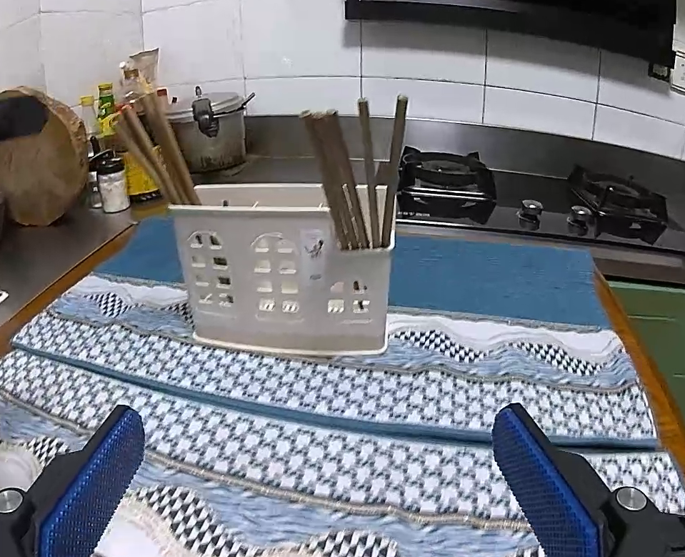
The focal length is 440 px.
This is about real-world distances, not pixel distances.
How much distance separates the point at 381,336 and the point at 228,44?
1044mm

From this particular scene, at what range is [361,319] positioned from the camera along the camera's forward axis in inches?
15.43

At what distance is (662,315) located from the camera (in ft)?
2.247

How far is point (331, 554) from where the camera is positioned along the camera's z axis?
23.6 cm

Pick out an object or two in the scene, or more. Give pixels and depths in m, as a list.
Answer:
- round wooden board [31, 165]: 0.708 m
- cloth [353, 408]: 0.347 m
- holder [285, 269]: 0.369 m
- hob [531, 204]: 0.786 m

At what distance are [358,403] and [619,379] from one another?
0.256 meters

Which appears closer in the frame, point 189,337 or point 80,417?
point 80,417

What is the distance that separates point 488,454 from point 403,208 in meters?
0.591

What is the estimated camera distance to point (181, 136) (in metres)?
0.988

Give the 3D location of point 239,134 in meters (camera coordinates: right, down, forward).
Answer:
(-0.259, -0.368, 1.061)

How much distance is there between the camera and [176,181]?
34.6cm

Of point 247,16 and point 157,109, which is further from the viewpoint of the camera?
point 247,16

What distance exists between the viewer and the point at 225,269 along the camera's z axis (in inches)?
14.84

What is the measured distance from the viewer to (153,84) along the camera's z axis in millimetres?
1144

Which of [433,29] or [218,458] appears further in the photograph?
[433,29]

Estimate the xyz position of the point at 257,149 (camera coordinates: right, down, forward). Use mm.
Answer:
(-239, -367, 1201)

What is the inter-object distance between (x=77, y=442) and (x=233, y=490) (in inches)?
5.65

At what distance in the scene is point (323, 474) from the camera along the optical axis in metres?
0.293
